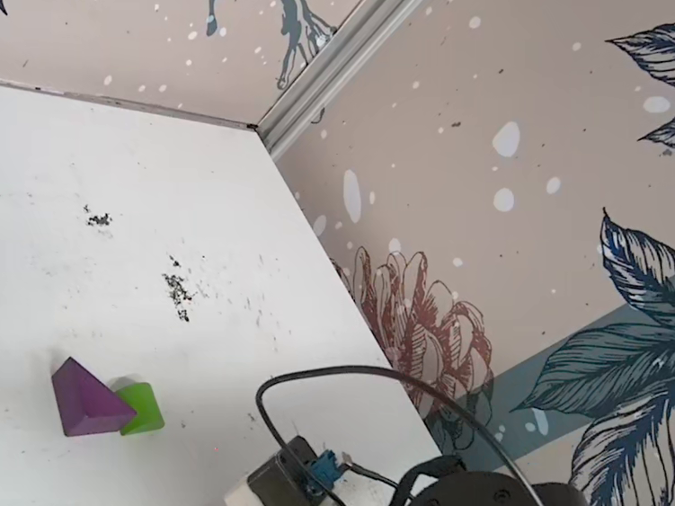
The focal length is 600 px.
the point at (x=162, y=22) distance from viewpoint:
628 millimeters.
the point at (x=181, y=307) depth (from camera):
522 millimeters.
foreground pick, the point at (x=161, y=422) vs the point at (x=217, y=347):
The point at (x=161, y=422).
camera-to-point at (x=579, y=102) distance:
692 millimeters.
